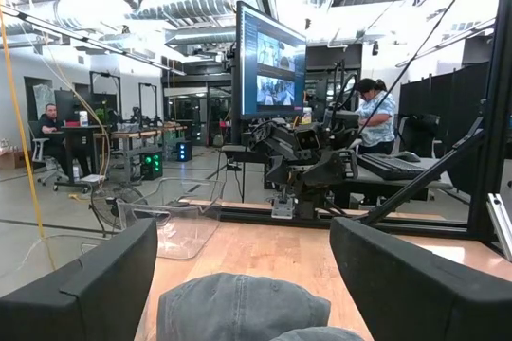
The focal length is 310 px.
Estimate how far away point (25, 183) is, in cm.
492.0
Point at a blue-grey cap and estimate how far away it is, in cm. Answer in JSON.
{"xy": [240, 305], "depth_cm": 29.9}
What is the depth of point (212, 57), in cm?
543.7
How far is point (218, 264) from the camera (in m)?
0.553
